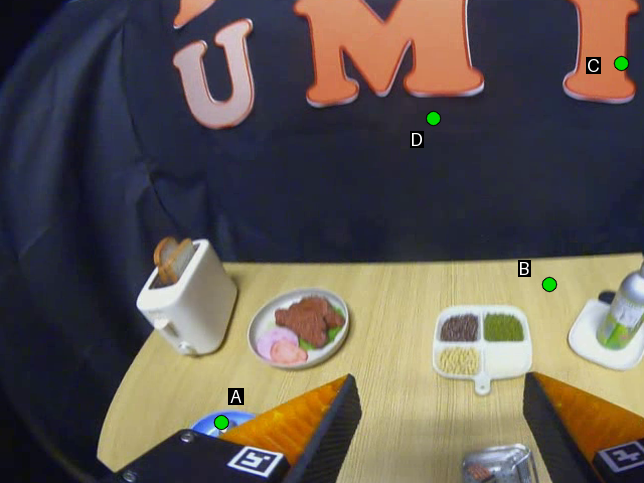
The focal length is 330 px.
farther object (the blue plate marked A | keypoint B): Keypoint B
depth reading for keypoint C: 32.3 cm
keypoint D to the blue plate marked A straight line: 71.3 cm
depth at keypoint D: 56.2 cm
